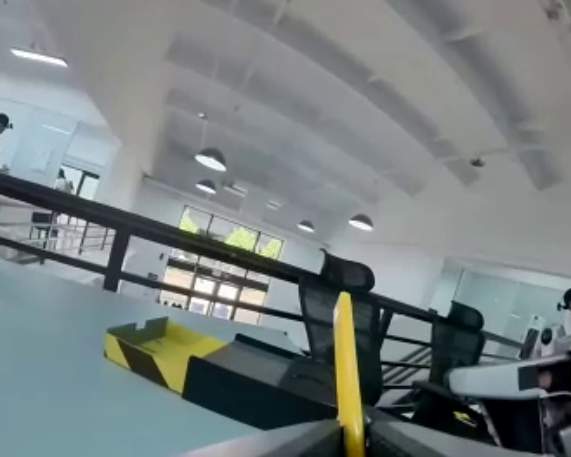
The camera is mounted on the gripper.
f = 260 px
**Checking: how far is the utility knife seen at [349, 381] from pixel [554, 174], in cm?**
Around 485.0 cm.

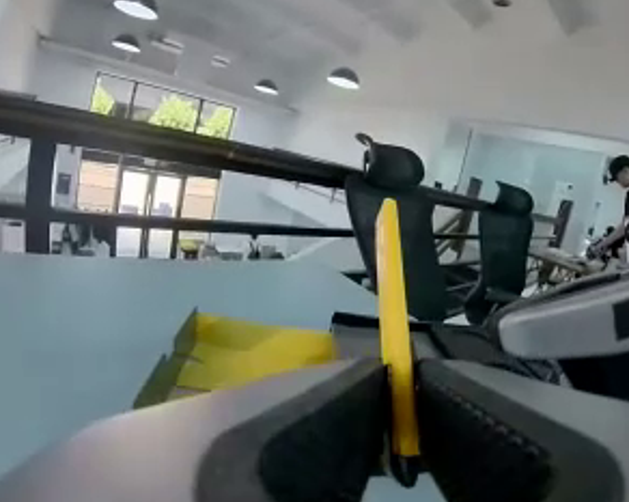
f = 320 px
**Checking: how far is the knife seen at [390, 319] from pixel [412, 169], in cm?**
Around 106.8 cm.

